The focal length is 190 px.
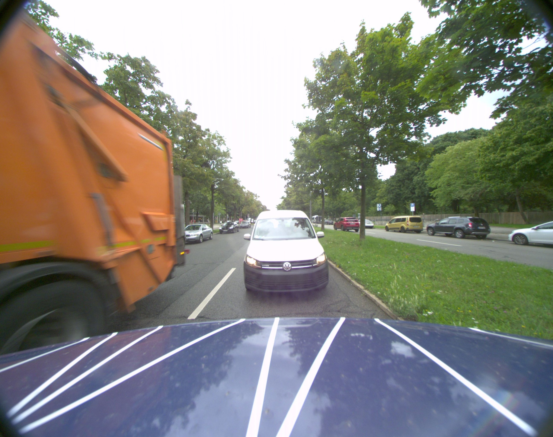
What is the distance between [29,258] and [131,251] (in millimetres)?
1184

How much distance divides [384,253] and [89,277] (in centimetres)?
844

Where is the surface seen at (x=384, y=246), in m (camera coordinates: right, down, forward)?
(4.93, 1.18, 8.92)

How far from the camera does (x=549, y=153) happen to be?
14.8 metres

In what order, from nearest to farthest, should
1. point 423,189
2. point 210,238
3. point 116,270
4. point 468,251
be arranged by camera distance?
point 116,270
point 468,251
point 210,238
point 423,189

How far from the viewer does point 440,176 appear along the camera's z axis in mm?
32920

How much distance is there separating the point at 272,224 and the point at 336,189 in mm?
6994

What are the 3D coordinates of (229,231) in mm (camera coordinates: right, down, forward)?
(-5905, 1300, 23707)

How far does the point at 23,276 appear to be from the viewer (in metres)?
1.54

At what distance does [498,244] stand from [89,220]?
1886 cm

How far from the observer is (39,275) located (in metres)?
1.64

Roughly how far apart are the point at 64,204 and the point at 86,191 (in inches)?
9.7

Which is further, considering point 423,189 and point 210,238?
point 423,189

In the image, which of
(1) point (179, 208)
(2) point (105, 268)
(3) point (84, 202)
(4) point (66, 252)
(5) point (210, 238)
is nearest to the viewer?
(4) point (66, 252)

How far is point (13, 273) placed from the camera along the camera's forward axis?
1463 mm

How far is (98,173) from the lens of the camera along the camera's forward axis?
2.18m

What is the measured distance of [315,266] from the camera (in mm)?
3680

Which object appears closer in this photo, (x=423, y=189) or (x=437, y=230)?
(x=437, y=230)

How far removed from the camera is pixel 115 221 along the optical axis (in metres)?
2.51

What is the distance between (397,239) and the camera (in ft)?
46.4

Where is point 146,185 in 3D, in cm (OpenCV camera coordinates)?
(-216, -58, 319)

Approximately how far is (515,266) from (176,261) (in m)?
9.95
